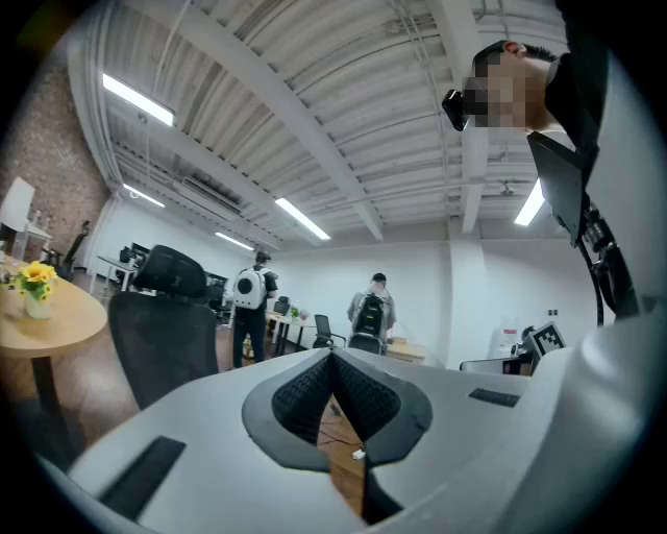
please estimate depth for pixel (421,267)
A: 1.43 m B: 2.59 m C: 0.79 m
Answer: B
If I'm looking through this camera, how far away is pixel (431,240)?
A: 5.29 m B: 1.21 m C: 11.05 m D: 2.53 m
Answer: D
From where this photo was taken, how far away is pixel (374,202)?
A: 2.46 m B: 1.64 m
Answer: A
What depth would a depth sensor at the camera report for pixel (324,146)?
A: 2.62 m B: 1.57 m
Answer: B
